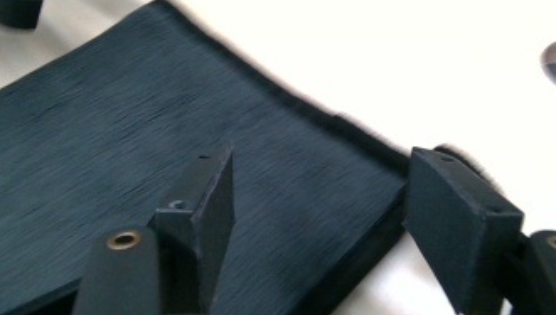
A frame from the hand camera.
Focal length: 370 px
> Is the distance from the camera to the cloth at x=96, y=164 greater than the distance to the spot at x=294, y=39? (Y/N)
N
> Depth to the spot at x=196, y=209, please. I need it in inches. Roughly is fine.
3 inches
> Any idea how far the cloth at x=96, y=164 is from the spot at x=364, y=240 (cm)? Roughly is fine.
12 centimetres
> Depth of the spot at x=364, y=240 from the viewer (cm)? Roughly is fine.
14 centimetres
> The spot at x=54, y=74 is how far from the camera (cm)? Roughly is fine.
19 centimetres
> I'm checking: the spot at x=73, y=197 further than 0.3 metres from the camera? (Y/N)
N
